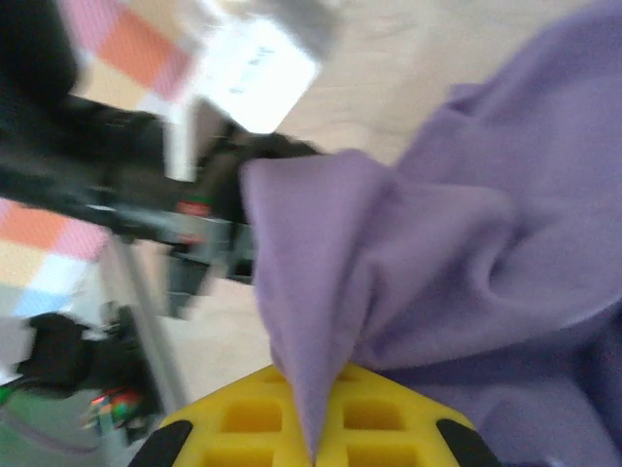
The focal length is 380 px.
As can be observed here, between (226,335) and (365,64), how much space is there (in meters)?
0.33

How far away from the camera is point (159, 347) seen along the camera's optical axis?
49.4 centimetres

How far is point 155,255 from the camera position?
0.58 m

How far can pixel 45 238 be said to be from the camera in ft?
2.22

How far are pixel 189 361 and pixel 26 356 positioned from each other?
6.56 inches

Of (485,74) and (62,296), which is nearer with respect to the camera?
(485,74)

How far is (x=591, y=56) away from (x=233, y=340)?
1.267 feet

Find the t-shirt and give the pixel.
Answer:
(436,243)

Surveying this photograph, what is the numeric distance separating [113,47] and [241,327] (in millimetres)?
489

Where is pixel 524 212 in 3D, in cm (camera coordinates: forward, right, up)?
(24.1, 13.8, 1.4)

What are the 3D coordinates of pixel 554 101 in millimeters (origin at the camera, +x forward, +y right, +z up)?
(264, 173, 93)

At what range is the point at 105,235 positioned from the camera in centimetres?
73.4

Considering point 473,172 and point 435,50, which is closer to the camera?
point 473,172

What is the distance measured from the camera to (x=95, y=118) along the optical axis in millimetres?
166

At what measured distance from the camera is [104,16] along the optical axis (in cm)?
56.4

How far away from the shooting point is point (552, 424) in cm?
17.7

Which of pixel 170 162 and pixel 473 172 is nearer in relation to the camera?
pixel 170 162

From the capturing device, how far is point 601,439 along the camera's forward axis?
0.566ft
